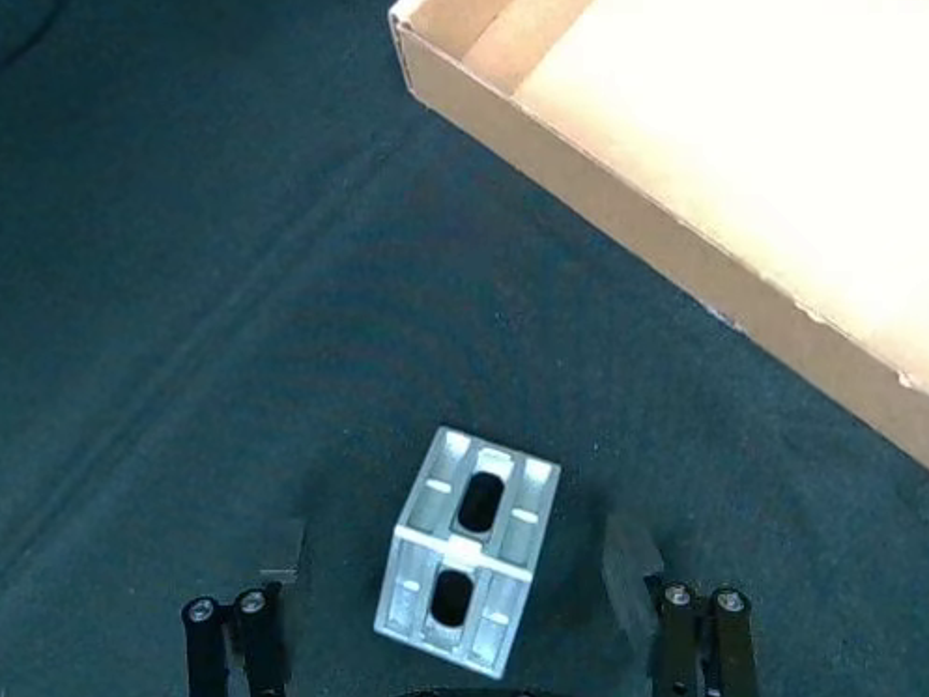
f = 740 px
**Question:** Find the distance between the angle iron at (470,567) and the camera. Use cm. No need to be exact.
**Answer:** 17

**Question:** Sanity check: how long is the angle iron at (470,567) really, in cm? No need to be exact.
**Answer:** 5

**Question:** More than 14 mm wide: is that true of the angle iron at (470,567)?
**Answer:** Yes

